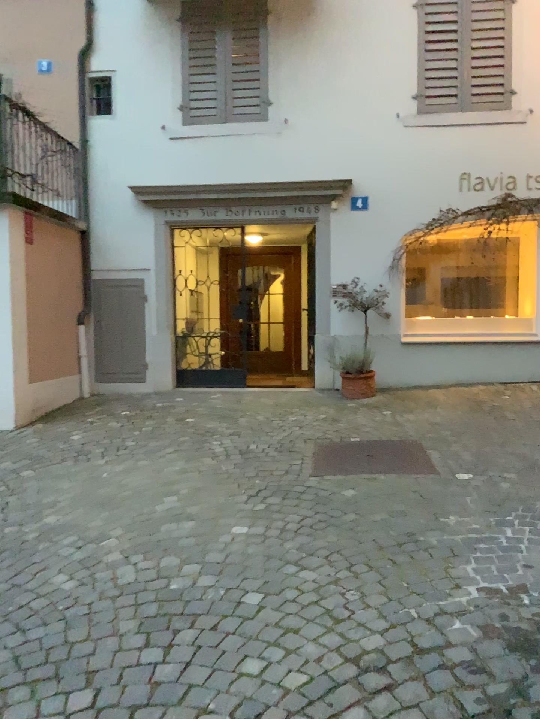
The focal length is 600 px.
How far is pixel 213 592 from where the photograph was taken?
2.59 metres

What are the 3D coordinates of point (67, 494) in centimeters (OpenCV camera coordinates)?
(-131, 93, 390)

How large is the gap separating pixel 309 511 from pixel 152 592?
1082 mm

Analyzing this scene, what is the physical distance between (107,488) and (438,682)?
8.66 feet

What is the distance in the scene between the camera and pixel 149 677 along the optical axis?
208 centimetres

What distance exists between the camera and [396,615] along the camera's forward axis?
227 cm

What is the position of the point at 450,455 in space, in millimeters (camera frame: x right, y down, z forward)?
(1264, 723, 4176)

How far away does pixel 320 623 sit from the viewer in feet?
7.47

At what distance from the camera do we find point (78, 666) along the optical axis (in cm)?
219

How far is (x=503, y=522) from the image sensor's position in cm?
302

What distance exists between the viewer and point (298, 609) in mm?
2393

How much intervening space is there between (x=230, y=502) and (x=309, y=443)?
1.24 meters

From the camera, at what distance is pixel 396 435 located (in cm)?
476

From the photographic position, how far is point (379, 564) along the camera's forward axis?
2701 mm

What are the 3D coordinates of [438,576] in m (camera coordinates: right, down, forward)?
(0.72, 0.95, 2.54)

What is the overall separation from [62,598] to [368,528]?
1.52 m
